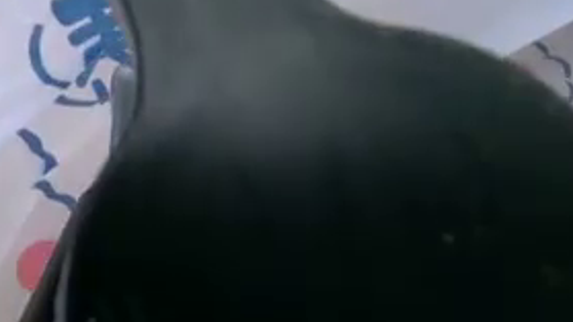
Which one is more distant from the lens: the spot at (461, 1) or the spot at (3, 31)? spot at (461, 1)
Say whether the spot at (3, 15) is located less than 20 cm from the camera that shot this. yes
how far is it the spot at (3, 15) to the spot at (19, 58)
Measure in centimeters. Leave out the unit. 1.3
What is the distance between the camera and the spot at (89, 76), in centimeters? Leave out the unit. 16.5
